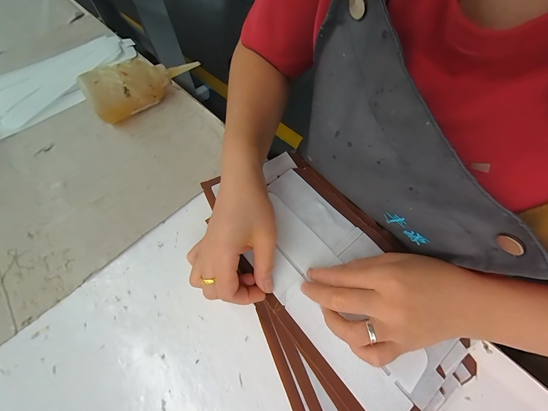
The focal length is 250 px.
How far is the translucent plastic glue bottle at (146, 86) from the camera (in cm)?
35.5
